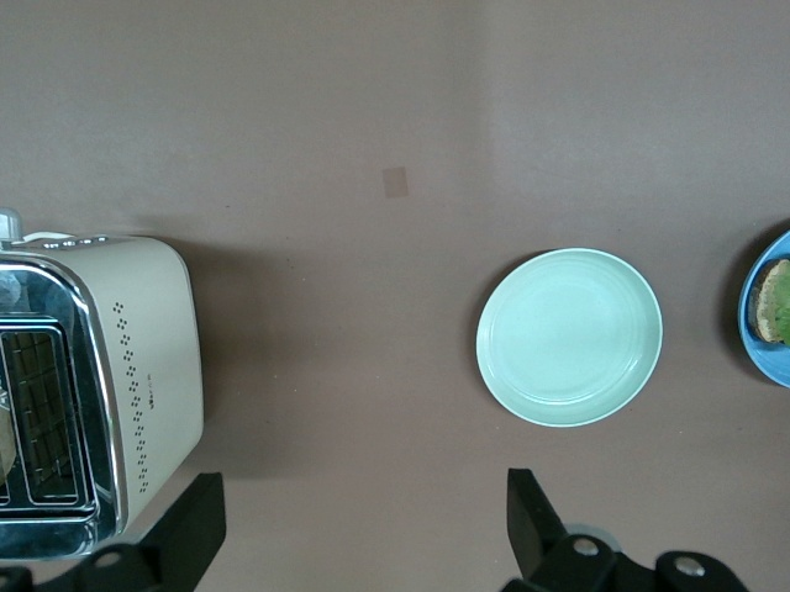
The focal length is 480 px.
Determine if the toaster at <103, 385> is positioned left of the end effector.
Yep
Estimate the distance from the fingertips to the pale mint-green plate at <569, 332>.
0.411 meters
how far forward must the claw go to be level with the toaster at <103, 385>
0.188 meters
